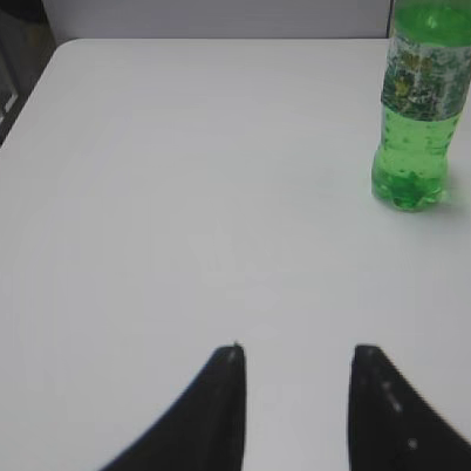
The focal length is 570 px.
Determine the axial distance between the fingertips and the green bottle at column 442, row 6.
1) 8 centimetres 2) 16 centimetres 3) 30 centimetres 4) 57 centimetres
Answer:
3
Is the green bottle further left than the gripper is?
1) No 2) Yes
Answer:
1
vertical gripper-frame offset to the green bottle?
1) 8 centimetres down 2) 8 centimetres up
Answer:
2
